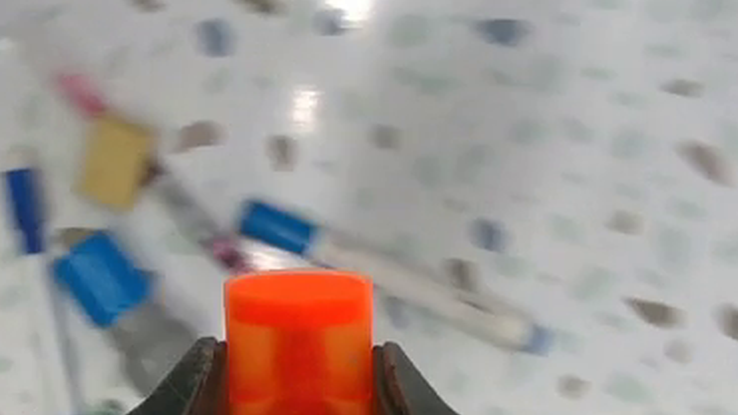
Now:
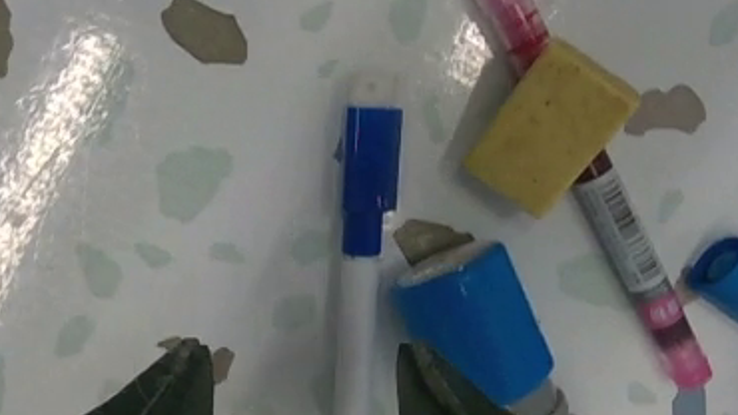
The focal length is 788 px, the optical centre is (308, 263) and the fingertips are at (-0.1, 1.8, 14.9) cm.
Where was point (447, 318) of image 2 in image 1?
[73, 276]
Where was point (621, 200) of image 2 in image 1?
[174, 191]
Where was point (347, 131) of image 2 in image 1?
[8, 185]
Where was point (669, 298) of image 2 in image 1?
[219, 240]
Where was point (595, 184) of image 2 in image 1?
[159, 186]
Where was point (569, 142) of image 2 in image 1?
[120, 166]
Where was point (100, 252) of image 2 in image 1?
out of view
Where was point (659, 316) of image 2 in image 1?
[217, 252]
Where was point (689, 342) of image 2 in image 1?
[239, 262]
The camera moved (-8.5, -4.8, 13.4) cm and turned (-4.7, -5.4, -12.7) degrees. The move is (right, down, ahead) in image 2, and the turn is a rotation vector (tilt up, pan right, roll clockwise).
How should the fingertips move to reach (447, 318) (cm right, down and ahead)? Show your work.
Same point in image 1: (73, 276)
Lens distortion: small
Corrected for the turn = (73, 276) rotated by (4.7, 5.4, 12.7) degrees = (160, 169)
Parallax in x = 160 - 447 = -287 px
Pixels from centre = 160 - 308 = -148 px
Depth = (focal length * move right - pixels from centre * move ahead) / parallax = (788 * (-8.5) - (-148) * 13.4) / (-287) = (-6698 - (-1983.2)) / (-287) = -4714.8 / (-287) = 16.4 cm
Right of the camera = (x - centre x) * depth / focal length = (447 - 308) * 16.4 / 788 = 2.9 cm
Down from the camera = (y - centre y) * depth / focal length = (318 - 263) * 16.4 / 788 = 1.1 cm
Offset = (right, down, depth) - fingertips = (2.9, 1.1, 16.4) - (-0.1, 1.8, 14.9) = (3.0, -0.7, 1.5) cm
Would closing now pinch that exact spot? maybe
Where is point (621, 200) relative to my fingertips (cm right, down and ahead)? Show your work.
Same point in image 1: (174, 191)
Lens distortion: small
Corrected for the turn = (174, 191) rotated by (4.7, 5.4, 12.7) degrees = (274, 107)
Parallax in x = 274 - 621 = -347 px
Pixels from centre = 274 - 308 = -34 px
Depth = (focal length * move right - pixels from centre * move ahead) / parallax = (788 * (-8.5) - (-34) * 13.4) / (-347) = (-6698 - (-455.6)) / (-347) = -6242.4 / (-347) = 18.0 cm
Right of the camera = (x - centre x) * depth / focal length = (621 - 308) * 18.0 / 788 = 7.1 cm
Down from the camera = (y - centre y) * depth / focal length = (200 - 263) * 18.0 / 788 = -1.4 cm
Offset = (right, down, depth) - fingertips = (7.1, -1.4, 18.0) - (-0.1, 1.8, 14.9) = (7.2, -3.2, 3.1) cm
Would closing now pinch that exact spot? no
